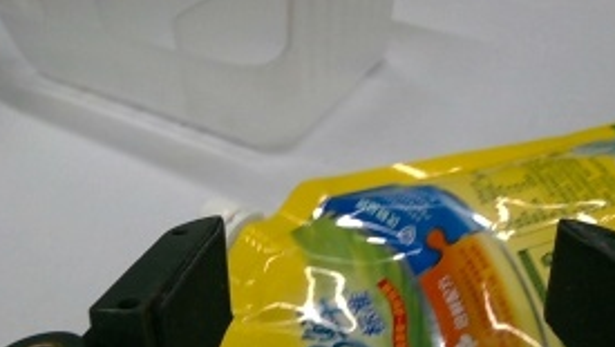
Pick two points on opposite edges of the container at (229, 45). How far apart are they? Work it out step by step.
Physical size ≈ 22.3 cm
Edges: (23, 54), (381, 54)
Apparent size = 381 - 23 = 358 px
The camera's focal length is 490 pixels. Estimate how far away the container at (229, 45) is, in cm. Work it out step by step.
Distance from the camera = focal length × physical size / apparent size = 490 × 22.3 / 358 = 30.5 cm
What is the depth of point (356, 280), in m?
0.170
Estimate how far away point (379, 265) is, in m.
0.174
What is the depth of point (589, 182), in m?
0.170
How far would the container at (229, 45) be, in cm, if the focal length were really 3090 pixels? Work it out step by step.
Distance from the camera = focal length × physical size / apparent size = 3090 × 22.3 / 358 = 192.5 cm
